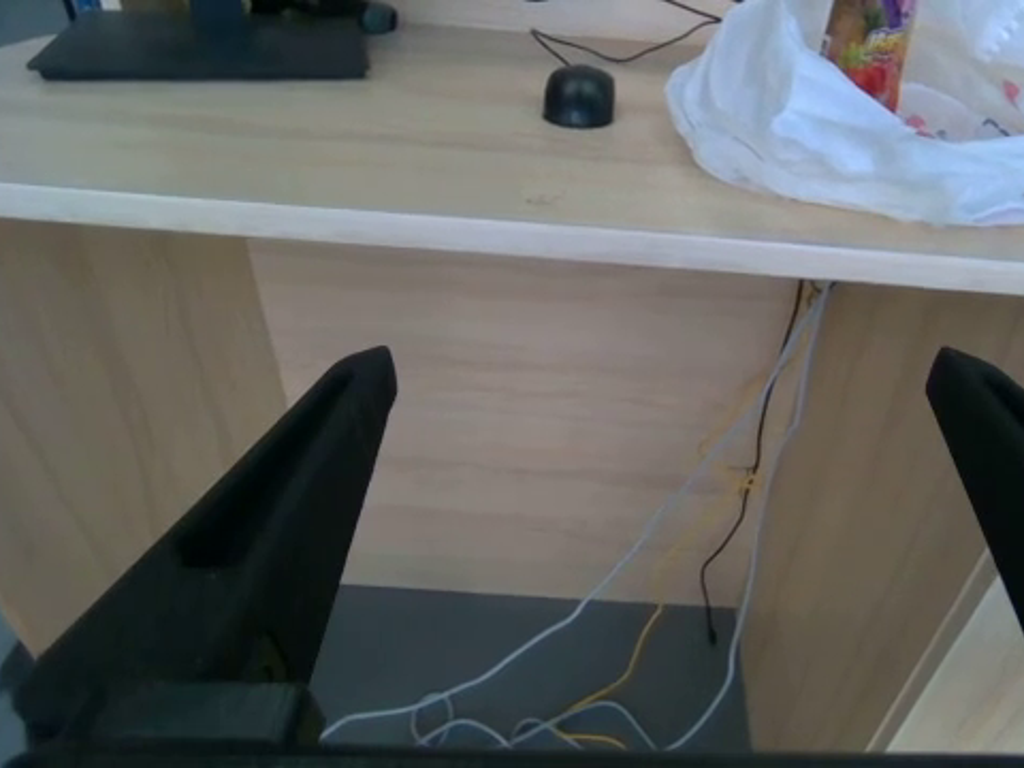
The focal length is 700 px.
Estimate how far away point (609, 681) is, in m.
1.142
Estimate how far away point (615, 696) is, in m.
1.128
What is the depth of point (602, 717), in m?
1.106
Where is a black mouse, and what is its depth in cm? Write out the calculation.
Location: (581, 88)
Endpoints: (545, 96), (615, 96)
Span in the image = 615 - 545 = 70 px
Real span ~ 5.0 cm
Depth = focal length * real span / span in the image = 700 * 5.0 / 70 = 50.0 cm
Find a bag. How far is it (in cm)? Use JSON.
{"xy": [997, 150], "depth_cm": 33.2}
